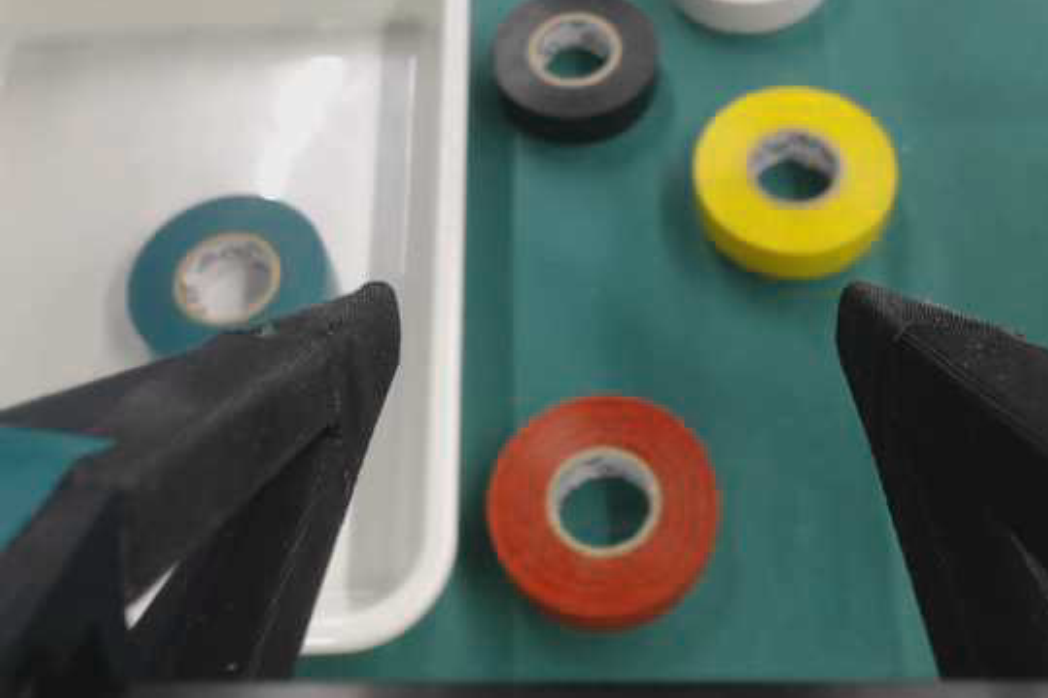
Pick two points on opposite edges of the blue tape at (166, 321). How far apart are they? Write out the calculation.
True span ~ 7.0 cm
Edges: (129, 299), (316, 233)
Span in the image = sqrt((316 - 129)**2 + (299 - 233)**2) = 198 px
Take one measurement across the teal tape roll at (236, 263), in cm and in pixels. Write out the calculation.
True span ~ 7.0 cm
Edges: (129, 300), (316, 233)
Span in the image = sqrt((316 - 129)**2 + (300 - 233)**2) = 199 px
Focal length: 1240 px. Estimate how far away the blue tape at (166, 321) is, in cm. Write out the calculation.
Distance from the camera = focal length * true span / span in the image = 1240 * 7.0 / 198 = 43.8 cm
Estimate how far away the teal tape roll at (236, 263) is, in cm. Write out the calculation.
Distance from the camera = focal length * true span / span in the image = 1240 * 7.0 / 199 = 43.6 cm
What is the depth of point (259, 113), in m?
0.507
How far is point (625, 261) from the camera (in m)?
0.468
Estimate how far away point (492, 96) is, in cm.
51.1
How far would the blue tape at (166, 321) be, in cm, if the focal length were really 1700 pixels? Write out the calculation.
Distance from the camera = focal length * true span / span in the image = 1700 * 7.0 / 198 = 60.1 cm
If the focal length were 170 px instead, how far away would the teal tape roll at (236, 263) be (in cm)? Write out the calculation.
Distance from the camera = focal length * true span / span in the image = 170 * 7.0 / 199 = 6.0 cm
